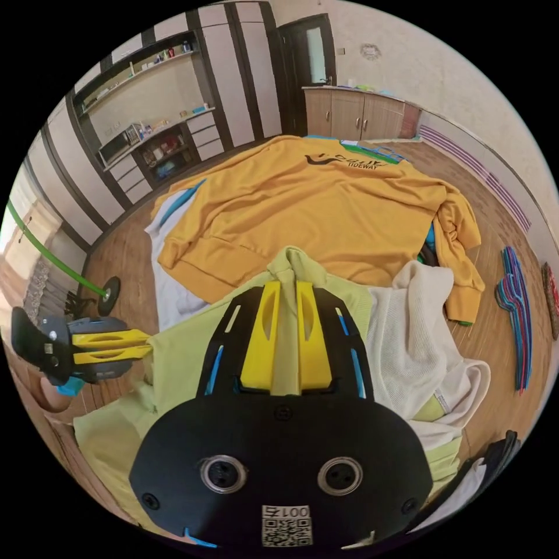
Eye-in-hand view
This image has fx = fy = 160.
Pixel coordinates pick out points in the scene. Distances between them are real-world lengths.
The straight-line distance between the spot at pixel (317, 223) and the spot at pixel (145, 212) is 257.5 centimeters.
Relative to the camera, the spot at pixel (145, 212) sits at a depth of 168.0 centimeters.
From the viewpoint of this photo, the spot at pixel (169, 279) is 29.1 centimeters away.
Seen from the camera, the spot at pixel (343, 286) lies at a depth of 18.3 centimeters.
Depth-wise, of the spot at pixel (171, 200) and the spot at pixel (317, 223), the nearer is the spot at pixel (317, 223).
